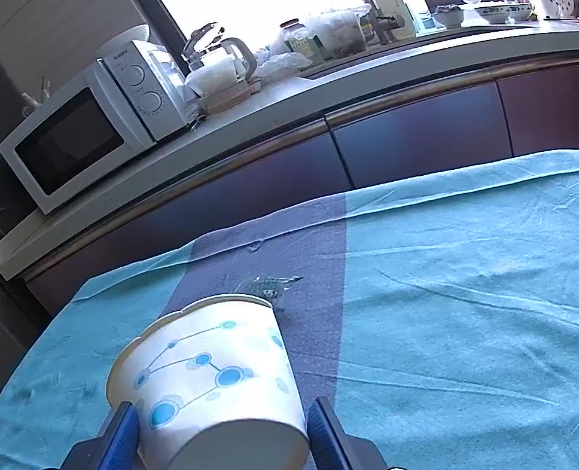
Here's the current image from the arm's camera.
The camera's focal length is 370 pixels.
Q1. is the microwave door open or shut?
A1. shut

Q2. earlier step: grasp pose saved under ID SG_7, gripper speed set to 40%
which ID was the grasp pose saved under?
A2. SG_7

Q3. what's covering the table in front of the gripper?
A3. a blue cloth with a purple stripe

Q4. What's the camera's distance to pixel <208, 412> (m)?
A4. approximately 0.091 m

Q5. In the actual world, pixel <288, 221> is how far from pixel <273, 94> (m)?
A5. approximately 0.461 m

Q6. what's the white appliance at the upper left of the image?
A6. a microwave

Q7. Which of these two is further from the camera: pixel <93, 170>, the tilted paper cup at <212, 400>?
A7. pixel <93, 170>

